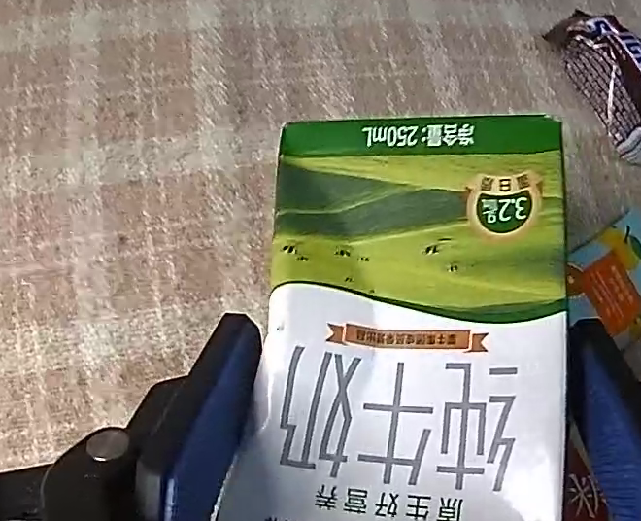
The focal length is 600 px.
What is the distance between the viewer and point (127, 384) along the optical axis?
146 mm

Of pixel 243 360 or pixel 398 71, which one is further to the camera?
pixel 398 71

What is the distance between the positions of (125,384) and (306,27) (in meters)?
0.124

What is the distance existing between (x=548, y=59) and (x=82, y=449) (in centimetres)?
20.5

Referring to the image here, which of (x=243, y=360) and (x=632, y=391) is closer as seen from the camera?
(x=632, y=391)

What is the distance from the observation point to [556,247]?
0.106 metres

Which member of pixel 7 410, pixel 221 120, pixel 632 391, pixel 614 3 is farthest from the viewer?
pixel 614 3

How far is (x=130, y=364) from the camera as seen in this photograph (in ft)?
0.486

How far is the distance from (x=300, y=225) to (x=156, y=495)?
64 millimetres

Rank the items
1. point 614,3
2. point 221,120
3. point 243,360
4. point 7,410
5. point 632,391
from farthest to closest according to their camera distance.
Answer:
1. point 614,3
2. point 221,120
3. point 7,410
4. point 243,360
5. point 632,391

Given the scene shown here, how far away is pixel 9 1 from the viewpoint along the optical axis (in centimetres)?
16.6

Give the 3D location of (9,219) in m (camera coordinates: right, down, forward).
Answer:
(-0.087, -0.009, 0.151)

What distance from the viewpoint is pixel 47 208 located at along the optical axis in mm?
154

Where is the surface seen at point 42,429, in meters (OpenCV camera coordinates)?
(-0.072, 0.045, 0.138)

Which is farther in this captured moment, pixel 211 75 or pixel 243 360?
pixel 211 75

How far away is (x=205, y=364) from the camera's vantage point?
0.105 meters

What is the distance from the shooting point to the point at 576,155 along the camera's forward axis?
198 mm

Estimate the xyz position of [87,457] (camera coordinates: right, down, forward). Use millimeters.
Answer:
(-35, 30, 81)

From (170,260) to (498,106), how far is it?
0.121m

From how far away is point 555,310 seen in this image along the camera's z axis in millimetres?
103

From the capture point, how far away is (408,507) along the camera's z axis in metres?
0.097

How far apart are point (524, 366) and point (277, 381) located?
46 mm

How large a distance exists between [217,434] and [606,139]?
0.180 metres
